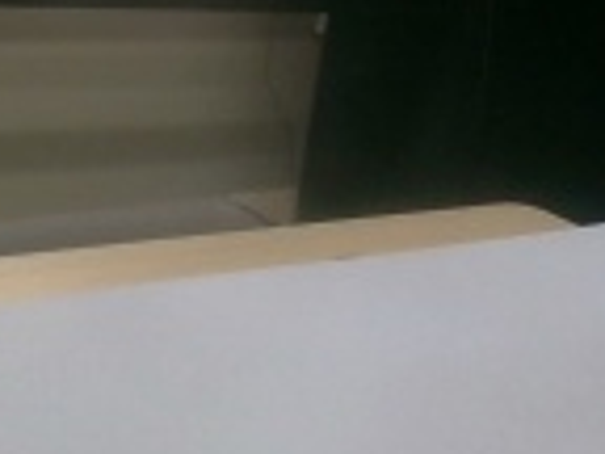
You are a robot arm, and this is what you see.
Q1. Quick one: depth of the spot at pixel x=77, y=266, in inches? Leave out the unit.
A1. 22.4

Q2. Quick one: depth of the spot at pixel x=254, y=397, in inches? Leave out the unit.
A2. 16.6

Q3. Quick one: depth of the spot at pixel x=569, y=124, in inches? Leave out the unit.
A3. 59.9

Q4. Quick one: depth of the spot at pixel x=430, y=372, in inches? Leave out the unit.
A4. 18.8

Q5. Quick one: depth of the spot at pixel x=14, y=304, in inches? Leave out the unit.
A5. 18.3

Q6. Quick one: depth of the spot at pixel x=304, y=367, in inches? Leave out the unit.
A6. 18.0

